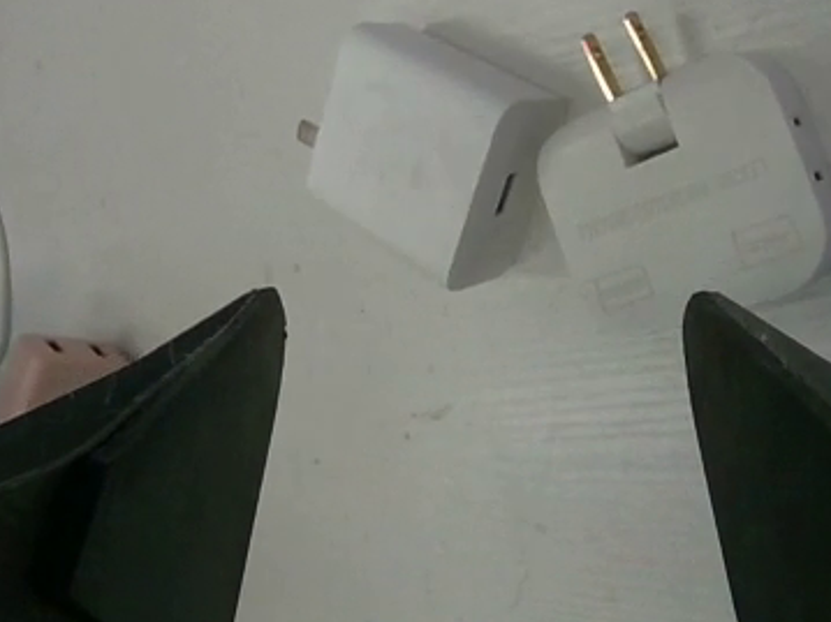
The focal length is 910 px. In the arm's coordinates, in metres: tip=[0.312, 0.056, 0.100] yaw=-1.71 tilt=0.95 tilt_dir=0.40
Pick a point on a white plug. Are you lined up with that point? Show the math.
White plug: at (690, 188)
Spot straight below the gripper: (677, 255)
Error right in the picture ≈ 0.003 m
Error up in the picture ≈ 0.016 m
Picture right, in the arm's axes = (cos(yaw), sin(yaw)) = (cos(-1.71), sin(-1.71)) = (-0.139, -0.990)
Picture up, in the arm's axes = (-sin(yaw), cos(yaw)) = (0.990, -0.139)
Move = error right × picture right + error up × picture up = 0.003 × (-0.139, -0.990) + 0.016 × (0.990, -0.139) = (0.015, -0.005) m
New position = tip + move = (0.312, 0.056) + (0.015, -0.005) = (0.327, 0.051) m
Length of the move = √(0.015² + (-0.005)²) = 0.016 m
Lined up (within 0.02 m)? 0.016 < 0.02, so yes
